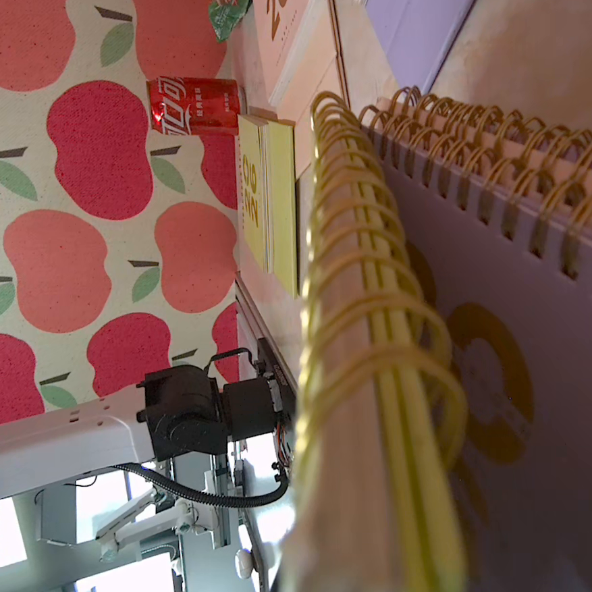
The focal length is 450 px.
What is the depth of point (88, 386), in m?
0.79
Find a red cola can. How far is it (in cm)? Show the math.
Pixel: (194, 105)
Endpoints: (149, 105), (241, 106)
Span in the image = √((241 - 149)² + (106 - 105)²) = 92 px
True span ≈ 10.9 cm
Depth = focal length × true span / span in the image = 450 × 10.9 / 92 = 53.3 cm
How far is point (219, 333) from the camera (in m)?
0.86
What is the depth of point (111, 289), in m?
0.75
